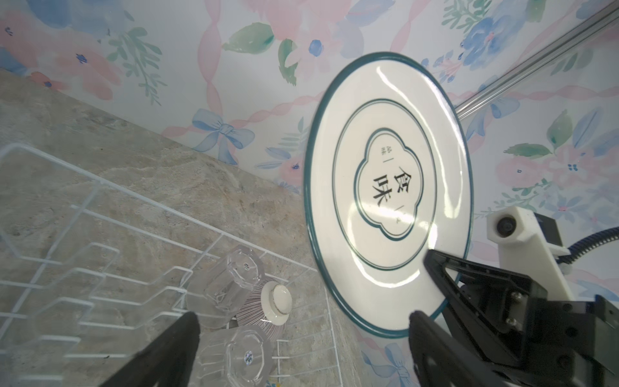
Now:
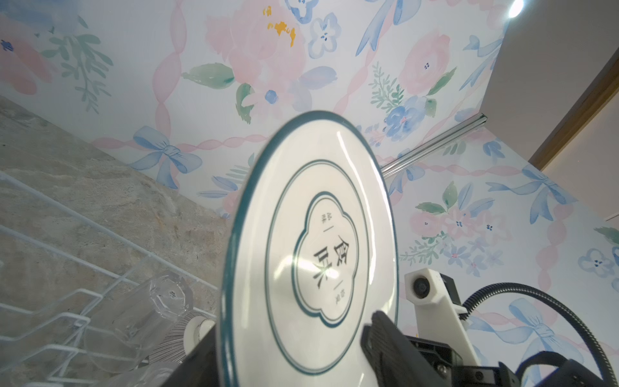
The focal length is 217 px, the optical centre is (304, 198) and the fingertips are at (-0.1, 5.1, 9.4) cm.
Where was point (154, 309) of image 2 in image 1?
[234, 280]
